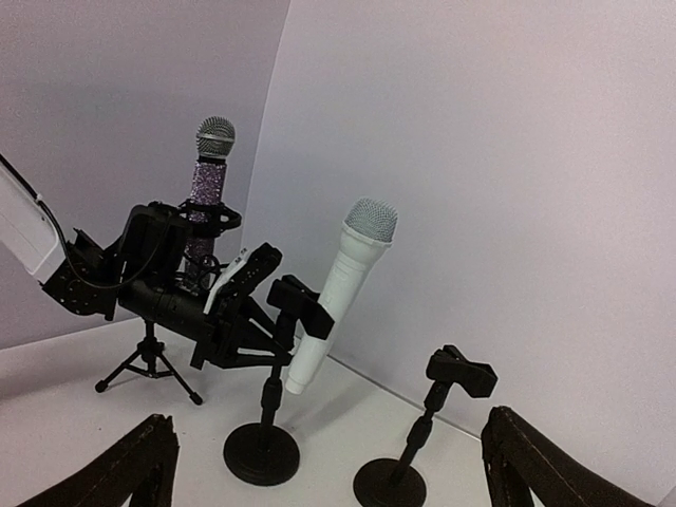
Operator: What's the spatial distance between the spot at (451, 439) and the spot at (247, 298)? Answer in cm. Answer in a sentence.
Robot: The distance is about 46.1 cm.
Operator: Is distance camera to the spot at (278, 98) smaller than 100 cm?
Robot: yes
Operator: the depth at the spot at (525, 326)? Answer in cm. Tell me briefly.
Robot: 55.2 cm or so.
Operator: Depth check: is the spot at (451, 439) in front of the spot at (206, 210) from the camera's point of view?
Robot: no
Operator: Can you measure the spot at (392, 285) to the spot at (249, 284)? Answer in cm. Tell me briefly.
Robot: Around 39.6 cm.
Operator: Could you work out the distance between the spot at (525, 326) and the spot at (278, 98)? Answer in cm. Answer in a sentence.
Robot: That's roughly 72.2 cm.
